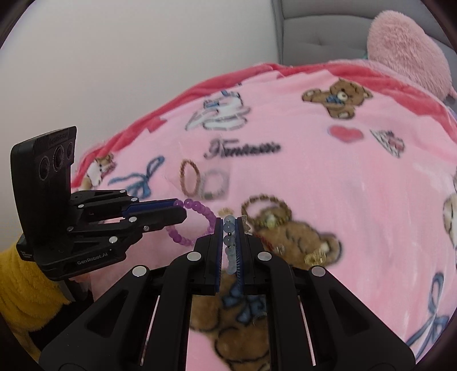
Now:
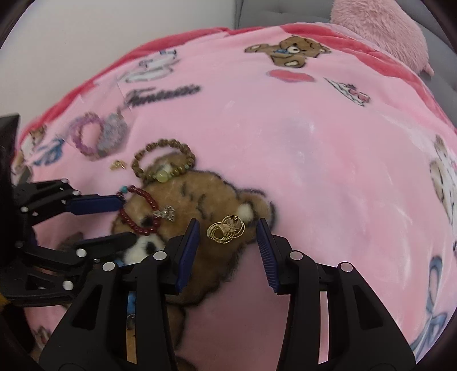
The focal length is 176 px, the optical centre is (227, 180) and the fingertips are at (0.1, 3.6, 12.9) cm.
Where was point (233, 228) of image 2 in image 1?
[319, 256]
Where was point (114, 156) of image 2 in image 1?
[219, 202]
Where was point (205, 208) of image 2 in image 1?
[302, 246]
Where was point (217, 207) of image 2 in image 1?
[309, 245]
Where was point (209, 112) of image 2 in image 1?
[293, 172]
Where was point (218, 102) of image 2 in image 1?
[298, 163]
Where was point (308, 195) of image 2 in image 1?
[359, 236]
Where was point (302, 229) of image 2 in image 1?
[356, 257]
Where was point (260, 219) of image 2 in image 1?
[333, 251]
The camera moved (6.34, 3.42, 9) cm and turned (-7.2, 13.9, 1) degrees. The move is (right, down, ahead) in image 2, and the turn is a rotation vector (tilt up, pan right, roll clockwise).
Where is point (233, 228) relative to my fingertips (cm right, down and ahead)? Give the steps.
In image 1: (319, 256)
Lens distortion: too large to triangulate
Estimated depth ≈ 12.5 cm
Right of the camera = (x - centre x) · depth / focal length = (233 - 227) · 12.5 / 176 = 0.4 cm
Down from the camera = (y - centre y) · depth / focal length = (228 - 180) · 12.5 / 176 = 3.4 cm
From the fingertips = (right, down, depth) - fingertips = (0.4, 3.4, 12.5) - (0.1, 3.6, 12.9) = (0.3, -0.2, -0.4) cm
Would the fingertips close on that exact spot? yes
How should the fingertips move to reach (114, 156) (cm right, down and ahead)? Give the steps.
In image 1: (219, 202)
Lens distortion: too large to triangulate
Estimated depth ≈ 19.5 cm
Right of the camera ≈ -14.8 cm
Down from the camera ≈ -3.2 cm
From the fingertips = (right, down, depth) - fingertips = (-14.8, -3.2, 19.5) - (0.1, 3.6, 12.9) = (-14.9, -6.8, 6.6) cm
Would the fingertips close on that exact spot? no
